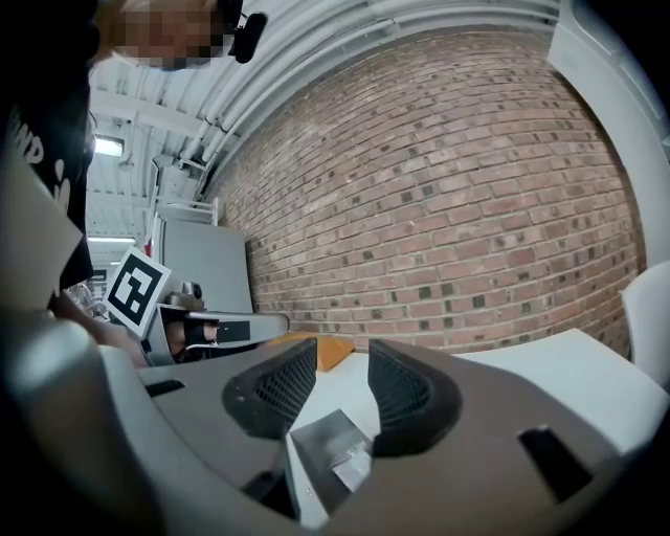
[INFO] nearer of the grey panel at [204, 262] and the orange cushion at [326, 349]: the orange cushion
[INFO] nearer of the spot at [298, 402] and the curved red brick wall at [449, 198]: the spot at [298, 402]
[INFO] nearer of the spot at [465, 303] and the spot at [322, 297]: the spot at [465, 303]
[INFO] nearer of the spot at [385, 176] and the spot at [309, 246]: the spot at [385, 176]
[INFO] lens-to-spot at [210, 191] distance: 167.1cm
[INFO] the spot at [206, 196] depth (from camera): 176.9cm
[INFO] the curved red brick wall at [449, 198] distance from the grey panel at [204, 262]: 117.9cm
